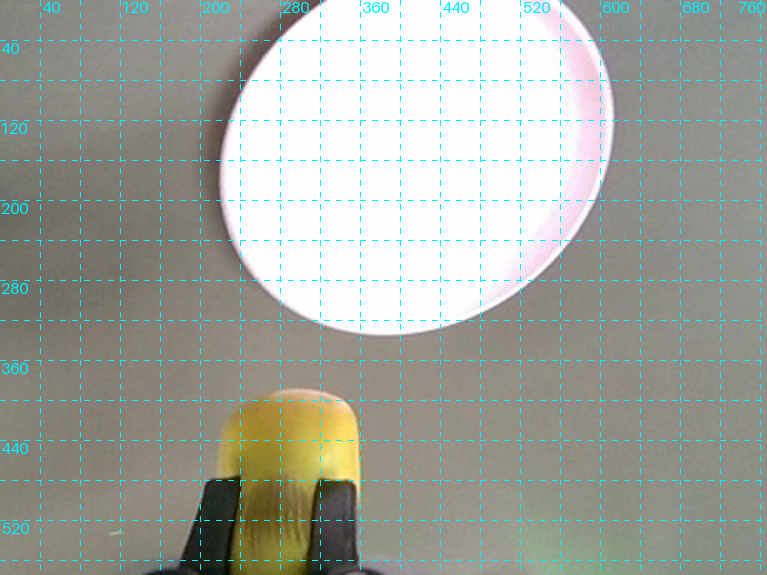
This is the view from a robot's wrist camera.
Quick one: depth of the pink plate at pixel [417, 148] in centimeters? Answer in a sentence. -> The camera sees the pink plate at pixel [417, 148] at a depth of 39.8 cm.
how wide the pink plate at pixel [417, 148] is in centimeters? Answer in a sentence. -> Edge to edge, the pink plate at pixel [417, 148] spans 19.8 cm.
